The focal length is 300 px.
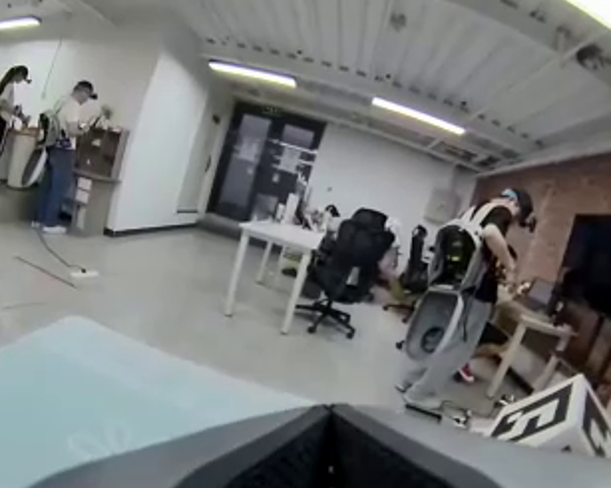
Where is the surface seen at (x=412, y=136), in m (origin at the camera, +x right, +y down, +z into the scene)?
(1.541, -1.578, 4.094)

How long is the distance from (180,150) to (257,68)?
168.1 cm

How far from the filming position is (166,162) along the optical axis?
13.257ft

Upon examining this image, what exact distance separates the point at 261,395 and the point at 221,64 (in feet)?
13.332

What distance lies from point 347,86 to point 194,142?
249.9cm

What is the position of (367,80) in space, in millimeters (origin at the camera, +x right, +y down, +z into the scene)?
(771, -2111, 3580)

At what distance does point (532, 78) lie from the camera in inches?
80.20

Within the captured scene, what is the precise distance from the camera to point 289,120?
437.6cm

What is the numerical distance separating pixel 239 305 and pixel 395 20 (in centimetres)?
292.3

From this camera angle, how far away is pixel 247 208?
463.5 centimetres

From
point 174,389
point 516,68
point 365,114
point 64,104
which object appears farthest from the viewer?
point 365,114

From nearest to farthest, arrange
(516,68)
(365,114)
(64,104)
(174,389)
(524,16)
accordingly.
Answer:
(174,389)
(524,16)
(516,68)
(64,104)
(365,114)

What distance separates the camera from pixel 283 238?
225.9 centimetres

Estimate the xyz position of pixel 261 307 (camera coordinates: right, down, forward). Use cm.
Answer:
(-41.4, 59.7, 276.2)

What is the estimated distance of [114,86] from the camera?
3198mm

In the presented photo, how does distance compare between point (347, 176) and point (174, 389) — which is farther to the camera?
point (347, 176)

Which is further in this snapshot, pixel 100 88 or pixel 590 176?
pixel 100 88

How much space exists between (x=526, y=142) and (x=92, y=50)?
19.303ft

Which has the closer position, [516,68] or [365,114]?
[516,68]

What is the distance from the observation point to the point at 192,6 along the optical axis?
112.80 inches

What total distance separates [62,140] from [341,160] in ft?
11.490

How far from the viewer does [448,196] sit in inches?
164.61

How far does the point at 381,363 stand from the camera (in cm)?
233.0
